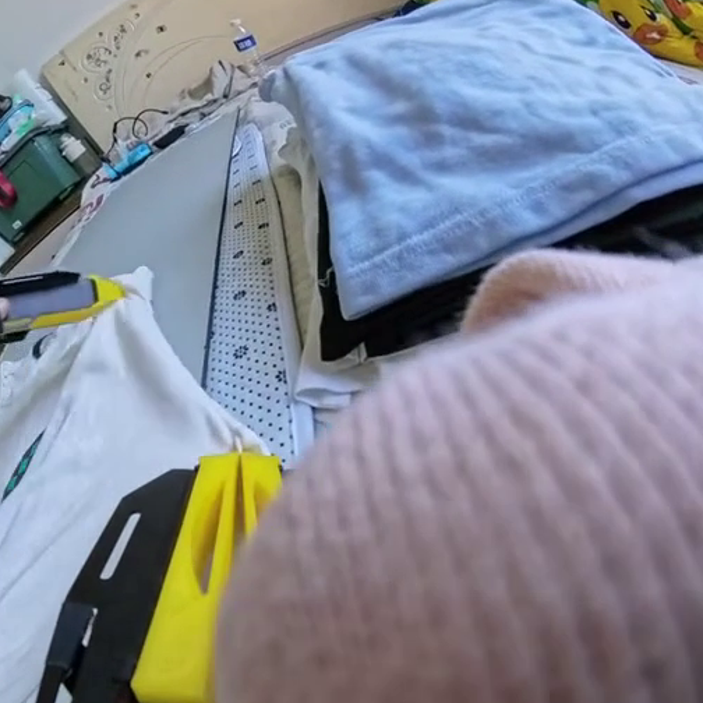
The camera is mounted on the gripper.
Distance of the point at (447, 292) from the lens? 0.272m
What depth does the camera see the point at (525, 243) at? 0.249m
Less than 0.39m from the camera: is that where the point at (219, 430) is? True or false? true
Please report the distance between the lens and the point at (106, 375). 0.379m
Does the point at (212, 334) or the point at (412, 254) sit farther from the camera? the point at (212, 334)
